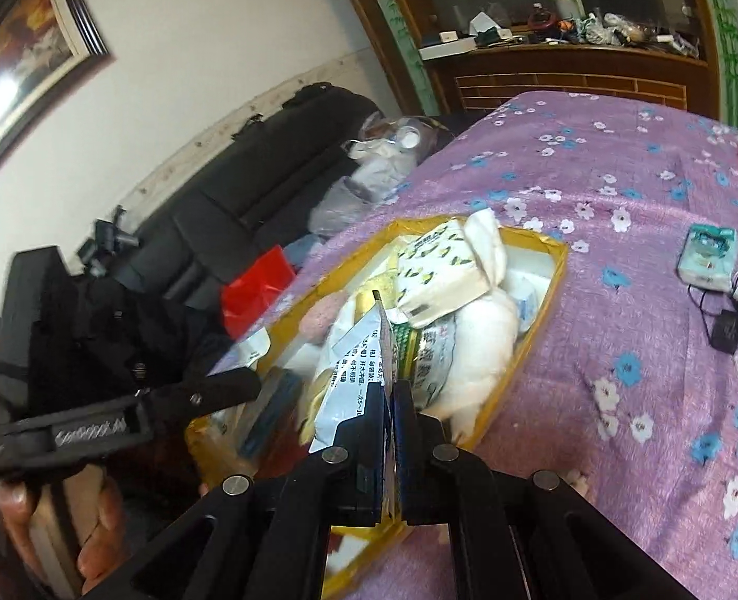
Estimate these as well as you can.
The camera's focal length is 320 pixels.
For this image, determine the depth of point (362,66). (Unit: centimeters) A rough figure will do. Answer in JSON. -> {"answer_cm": 143}
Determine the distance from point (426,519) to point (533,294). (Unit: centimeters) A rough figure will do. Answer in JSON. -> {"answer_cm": 20}
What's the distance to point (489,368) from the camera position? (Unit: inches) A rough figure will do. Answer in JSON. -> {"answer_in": 6}
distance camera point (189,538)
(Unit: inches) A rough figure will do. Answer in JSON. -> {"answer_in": 2}
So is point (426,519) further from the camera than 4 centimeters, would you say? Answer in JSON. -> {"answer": true}
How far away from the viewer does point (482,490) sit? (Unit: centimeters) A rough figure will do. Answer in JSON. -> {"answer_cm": 6}
